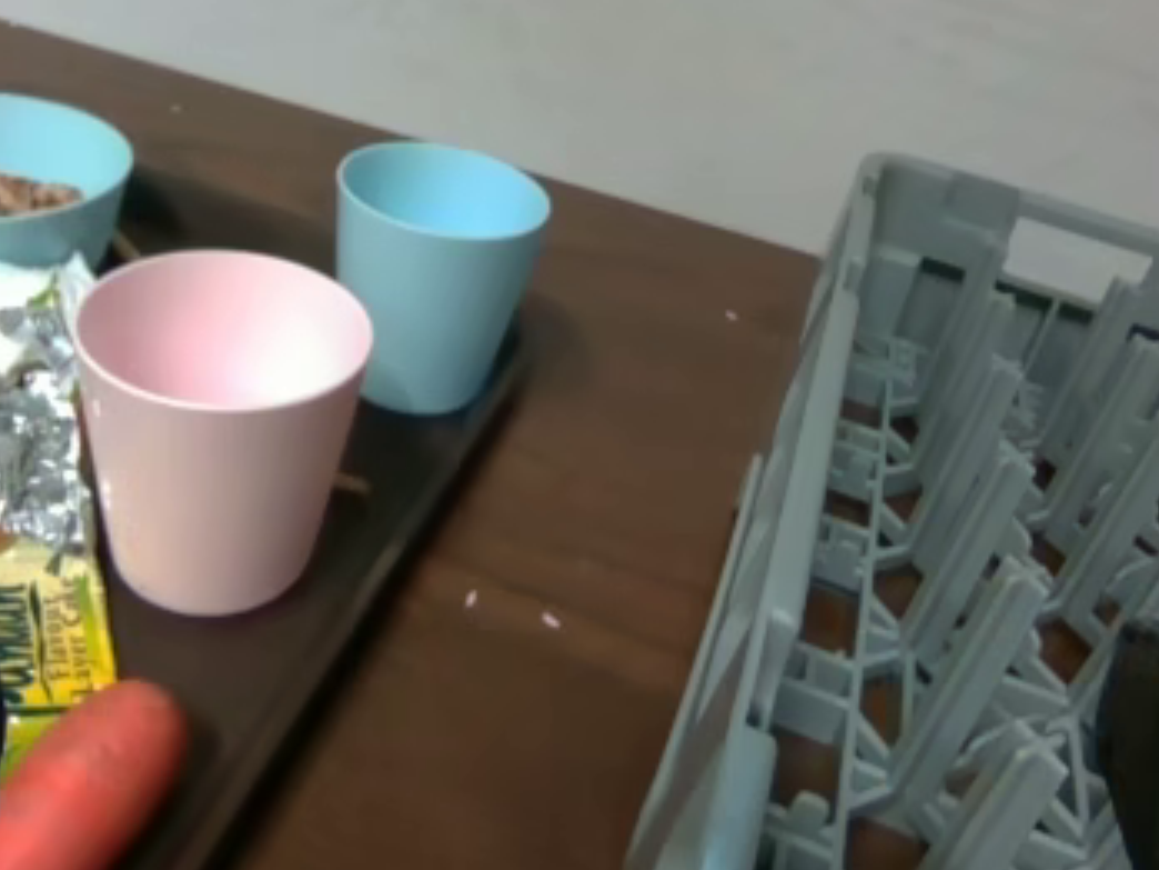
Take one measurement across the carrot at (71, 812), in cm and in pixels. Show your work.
Actual size ≈ 2.8 cm
Edges: (17, 770), (119, 850)
Size in the image = √((119 − 17)² + (850 − 770)²) = 130 px
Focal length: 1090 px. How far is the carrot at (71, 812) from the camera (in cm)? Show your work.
Distance from the camera = focal length × actual size / size in the image = 1090 × 2.8 / 130 = 23.5 cm
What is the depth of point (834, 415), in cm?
28.2
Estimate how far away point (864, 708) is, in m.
0.32
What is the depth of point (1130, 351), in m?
0.47
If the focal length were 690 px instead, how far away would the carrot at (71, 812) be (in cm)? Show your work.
Distance from the camera = focal length × actual size / size in the image = 690 × 2.8 / 130 = 14.9 cm
